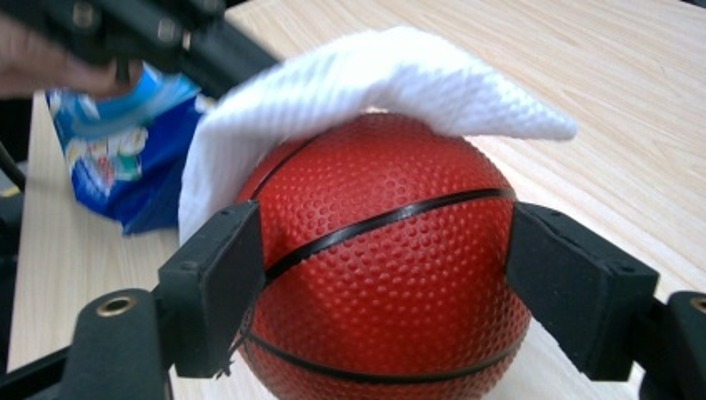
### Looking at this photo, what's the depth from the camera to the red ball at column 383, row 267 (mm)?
83 mm

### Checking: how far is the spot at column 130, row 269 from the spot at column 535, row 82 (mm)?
342 mm

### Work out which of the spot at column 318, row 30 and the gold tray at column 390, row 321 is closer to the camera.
Not visible

